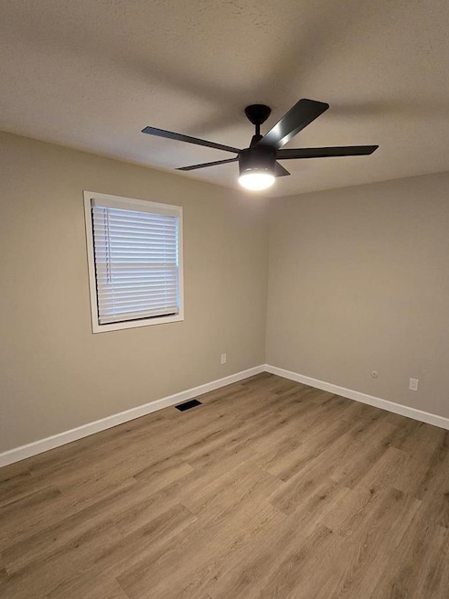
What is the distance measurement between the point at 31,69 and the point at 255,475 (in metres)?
2.73

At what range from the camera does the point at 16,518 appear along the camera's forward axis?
1895 millimetres

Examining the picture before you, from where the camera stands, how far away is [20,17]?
1179mm

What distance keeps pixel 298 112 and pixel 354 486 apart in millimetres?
2346

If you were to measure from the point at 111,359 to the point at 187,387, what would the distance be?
1.01 metres

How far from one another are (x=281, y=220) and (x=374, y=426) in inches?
104

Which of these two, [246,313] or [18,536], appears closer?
[18,536]

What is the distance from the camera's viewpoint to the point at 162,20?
1.19 m

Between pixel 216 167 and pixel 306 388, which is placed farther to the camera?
pixel 306 388

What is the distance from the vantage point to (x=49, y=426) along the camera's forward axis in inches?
102

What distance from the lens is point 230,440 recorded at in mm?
2736

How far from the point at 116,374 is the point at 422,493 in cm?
262

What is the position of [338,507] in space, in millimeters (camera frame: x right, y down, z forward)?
(747, 1360, 1991)

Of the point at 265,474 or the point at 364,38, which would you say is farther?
the point at 265,474

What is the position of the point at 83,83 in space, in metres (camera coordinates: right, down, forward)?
(-0.70, -1.06, 1.61)

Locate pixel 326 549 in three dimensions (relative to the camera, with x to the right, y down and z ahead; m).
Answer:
(0.57, 1.40, 1.69)

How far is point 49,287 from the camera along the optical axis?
99.2 inches

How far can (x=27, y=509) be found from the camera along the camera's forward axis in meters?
1.96

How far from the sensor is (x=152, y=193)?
3.04 metres

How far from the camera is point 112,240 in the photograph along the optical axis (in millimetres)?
2842

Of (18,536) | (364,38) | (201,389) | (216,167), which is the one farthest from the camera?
(201,389)

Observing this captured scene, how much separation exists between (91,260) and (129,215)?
0.55m

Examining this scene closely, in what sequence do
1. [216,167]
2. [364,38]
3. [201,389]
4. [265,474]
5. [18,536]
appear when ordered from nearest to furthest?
[364,38]
[18,536]
[265,474]
[216,167]
[201,389]
